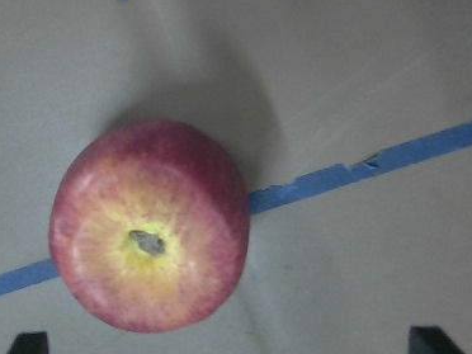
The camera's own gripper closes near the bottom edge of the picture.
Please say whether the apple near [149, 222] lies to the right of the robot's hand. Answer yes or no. no
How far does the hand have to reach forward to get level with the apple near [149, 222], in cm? roughly 4 cm
